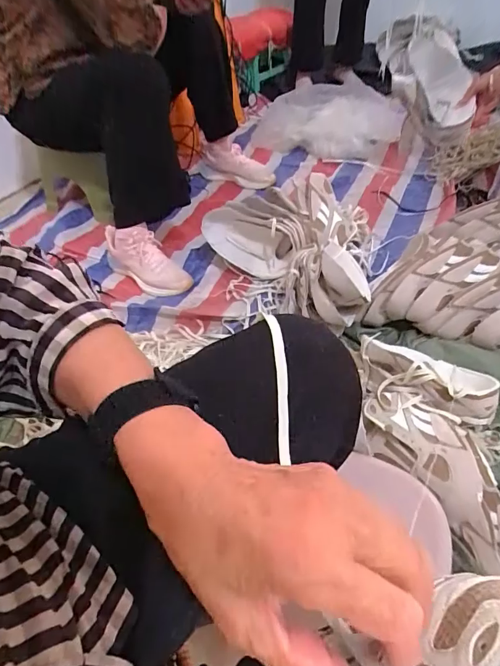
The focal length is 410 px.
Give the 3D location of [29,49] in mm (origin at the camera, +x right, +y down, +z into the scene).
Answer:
(-558, -717, 1046)

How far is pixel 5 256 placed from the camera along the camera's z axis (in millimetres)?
269

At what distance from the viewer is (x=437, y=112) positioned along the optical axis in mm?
1226

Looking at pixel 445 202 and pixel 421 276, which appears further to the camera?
pixel 445 202

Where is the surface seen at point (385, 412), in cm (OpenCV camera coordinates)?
(21.1, 12.3, 64.4)

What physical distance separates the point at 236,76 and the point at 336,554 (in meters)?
1.991

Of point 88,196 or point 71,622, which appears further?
point 88,196

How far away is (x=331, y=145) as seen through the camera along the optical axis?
1.550 m

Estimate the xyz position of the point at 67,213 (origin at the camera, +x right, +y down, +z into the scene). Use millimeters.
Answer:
(-663, -436, 1504)

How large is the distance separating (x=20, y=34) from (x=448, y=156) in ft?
3.994

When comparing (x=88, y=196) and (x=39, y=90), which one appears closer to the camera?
(x=39, y=90)

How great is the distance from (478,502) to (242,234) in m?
0.766

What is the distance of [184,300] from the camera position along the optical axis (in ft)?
3.461

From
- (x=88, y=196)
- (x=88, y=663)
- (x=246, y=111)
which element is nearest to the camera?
(x=88, y=663)

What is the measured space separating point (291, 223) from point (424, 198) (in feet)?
1.660

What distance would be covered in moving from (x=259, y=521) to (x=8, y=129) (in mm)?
1441

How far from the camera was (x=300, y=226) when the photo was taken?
3.347 feet

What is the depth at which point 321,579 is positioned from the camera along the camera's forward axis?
5.98 inches

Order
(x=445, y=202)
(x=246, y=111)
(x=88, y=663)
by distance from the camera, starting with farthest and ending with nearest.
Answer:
1. (x=246, y=111)
2. (x=445, y=202)
3. (x=88, y=663)

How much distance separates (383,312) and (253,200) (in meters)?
0.487

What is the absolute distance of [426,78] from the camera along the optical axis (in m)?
1.144

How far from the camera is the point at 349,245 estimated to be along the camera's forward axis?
97.4 centimetres

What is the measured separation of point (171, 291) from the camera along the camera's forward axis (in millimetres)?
1058
